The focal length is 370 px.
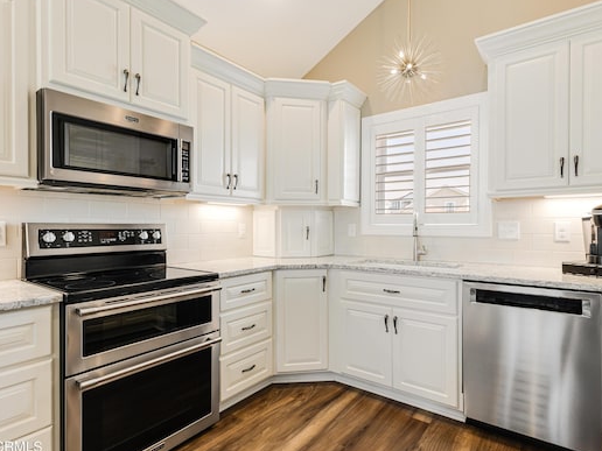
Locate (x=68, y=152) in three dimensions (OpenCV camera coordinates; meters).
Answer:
(-1.13, -0.36, 1.80)

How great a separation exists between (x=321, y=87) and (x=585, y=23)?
1.78 metres

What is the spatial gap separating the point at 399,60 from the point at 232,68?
150cm

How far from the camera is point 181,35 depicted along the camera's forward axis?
2.29 m

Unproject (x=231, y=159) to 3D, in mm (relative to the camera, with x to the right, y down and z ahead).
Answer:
(-526, -507, 2795)

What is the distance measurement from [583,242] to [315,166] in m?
1.97

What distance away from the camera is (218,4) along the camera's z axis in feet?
9.16

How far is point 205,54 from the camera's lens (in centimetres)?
254

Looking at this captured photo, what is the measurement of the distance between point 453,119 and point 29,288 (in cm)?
293

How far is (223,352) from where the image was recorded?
93.5 inches

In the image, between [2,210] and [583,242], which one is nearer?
[2,210]

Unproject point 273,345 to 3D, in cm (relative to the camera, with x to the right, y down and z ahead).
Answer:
(-20, 90, 278)

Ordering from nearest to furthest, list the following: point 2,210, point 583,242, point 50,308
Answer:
point 50,308 < point 2,210 < point 583,242

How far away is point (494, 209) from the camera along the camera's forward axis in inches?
106

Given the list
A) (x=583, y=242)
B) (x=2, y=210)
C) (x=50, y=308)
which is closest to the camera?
(x=50, y=308)

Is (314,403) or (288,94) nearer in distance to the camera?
(314,403)

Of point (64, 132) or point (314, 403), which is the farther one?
point (314, 403)

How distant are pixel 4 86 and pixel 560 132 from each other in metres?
2.95

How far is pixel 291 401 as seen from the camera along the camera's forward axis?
2.58m

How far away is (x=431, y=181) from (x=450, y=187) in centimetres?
17

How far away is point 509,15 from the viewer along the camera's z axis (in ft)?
8.73

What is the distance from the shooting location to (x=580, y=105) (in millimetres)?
2115

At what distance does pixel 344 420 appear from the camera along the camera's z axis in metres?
2.34
